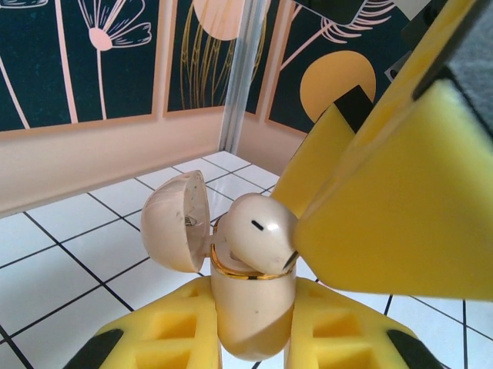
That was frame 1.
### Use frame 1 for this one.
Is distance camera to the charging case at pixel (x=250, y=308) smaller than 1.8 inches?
no

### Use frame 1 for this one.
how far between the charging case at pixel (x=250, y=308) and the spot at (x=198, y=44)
27 inches

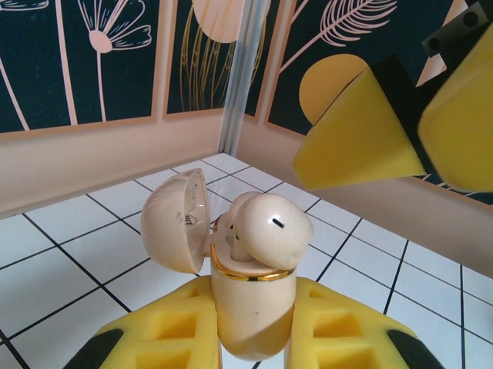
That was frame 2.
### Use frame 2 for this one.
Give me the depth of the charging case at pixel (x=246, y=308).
3 inches

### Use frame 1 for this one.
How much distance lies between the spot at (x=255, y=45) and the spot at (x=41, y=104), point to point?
20 inches

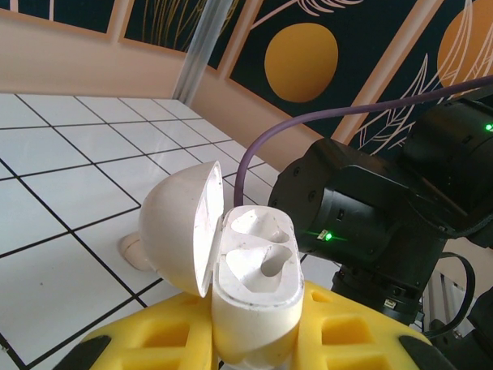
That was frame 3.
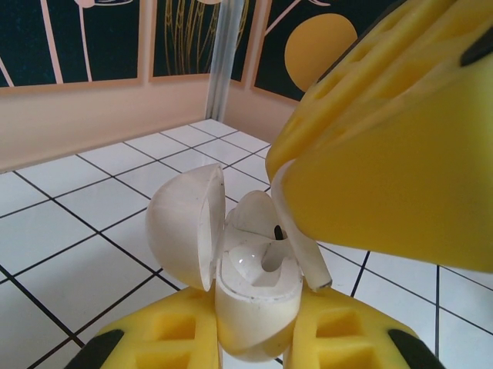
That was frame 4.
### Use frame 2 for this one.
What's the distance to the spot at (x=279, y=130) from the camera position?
32 inches

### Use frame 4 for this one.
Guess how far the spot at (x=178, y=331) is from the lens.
3 inches

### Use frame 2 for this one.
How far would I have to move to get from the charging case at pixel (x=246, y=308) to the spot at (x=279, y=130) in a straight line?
30 inches

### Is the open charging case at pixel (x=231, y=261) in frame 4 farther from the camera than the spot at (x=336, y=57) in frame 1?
no

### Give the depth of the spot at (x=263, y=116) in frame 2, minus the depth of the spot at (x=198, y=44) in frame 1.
6 inches

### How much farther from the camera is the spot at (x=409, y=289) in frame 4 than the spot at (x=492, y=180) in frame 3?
9 inches

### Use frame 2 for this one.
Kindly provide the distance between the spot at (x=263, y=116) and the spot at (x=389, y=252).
18 inches

